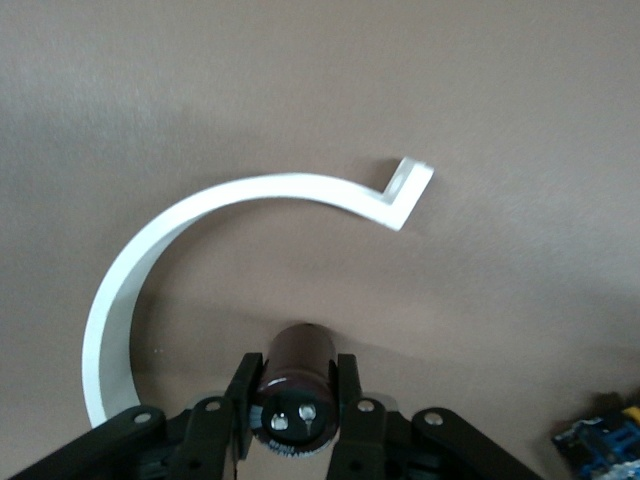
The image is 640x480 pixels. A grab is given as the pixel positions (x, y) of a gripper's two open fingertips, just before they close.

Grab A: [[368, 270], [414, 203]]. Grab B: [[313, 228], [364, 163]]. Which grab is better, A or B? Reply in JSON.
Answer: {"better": "B", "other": "finger_hits_object"}

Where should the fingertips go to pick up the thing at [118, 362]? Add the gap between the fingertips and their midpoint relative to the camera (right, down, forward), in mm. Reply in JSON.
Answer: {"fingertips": [[170, 179], [220, 244]], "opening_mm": 32, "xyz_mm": [-50, -13, 153]}

